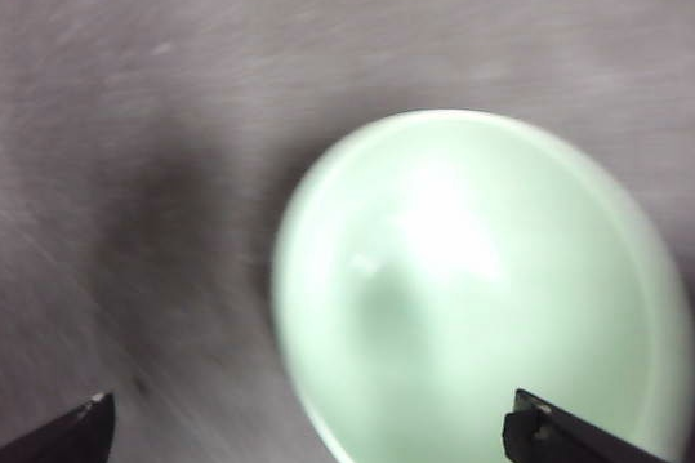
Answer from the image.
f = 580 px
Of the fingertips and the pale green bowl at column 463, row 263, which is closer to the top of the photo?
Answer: the pale green bowl at column 463, row 263
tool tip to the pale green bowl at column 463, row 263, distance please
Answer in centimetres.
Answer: about 13.4 centimeters
